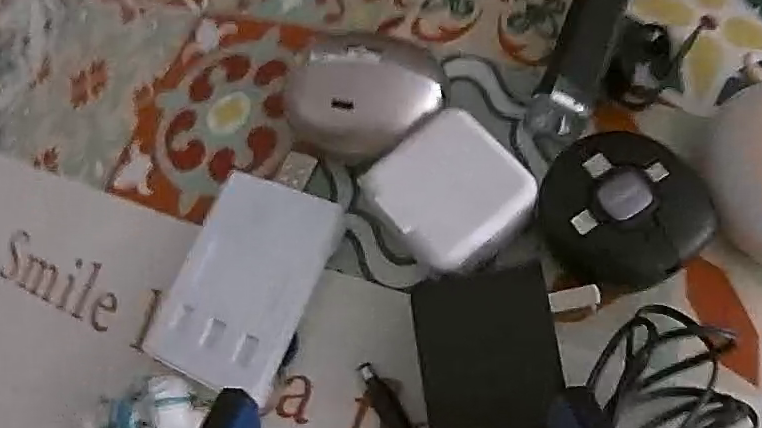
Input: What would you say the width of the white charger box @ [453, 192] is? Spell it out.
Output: Two inches.
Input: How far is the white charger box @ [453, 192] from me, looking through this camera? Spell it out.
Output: Eight inches.
